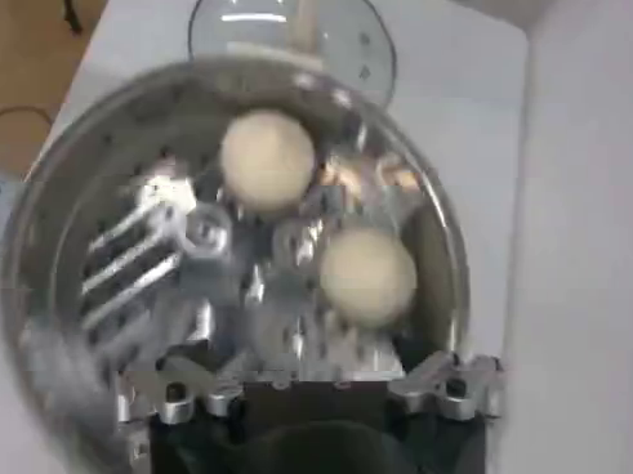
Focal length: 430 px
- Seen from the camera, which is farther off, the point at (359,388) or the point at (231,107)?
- the point at (231,107)
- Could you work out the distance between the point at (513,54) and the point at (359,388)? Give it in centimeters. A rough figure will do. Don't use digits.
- sixty-seven centimetres
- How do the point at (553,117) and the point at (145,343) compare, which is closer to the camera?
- the point at (145,343)
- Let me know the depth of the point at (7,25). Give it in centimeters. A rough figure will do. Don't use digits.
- one hundred thirty centimetres
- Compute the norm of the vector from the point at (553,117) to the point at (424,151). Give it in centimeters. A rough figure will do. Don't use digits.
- seventeen centimetres
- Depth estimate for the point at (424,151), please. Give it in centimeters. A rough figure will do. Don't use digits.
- fifty-seven centimetres
